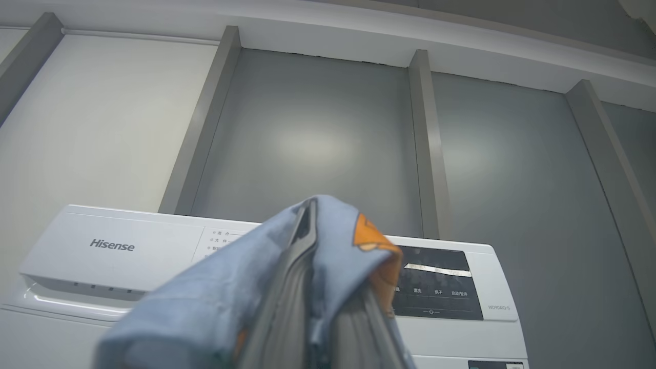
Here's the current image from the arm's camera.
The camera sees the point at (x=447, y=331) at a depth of 10.6 in.
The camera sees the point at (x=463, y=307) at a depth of 11.2 in.
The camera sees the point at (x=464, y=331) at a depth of 10.7 in.
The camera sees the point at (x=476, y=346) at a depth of 10.4 in.
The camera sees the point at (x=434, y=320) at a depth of 10.8 in.
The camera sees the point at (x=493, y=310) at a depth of 11.2 in.
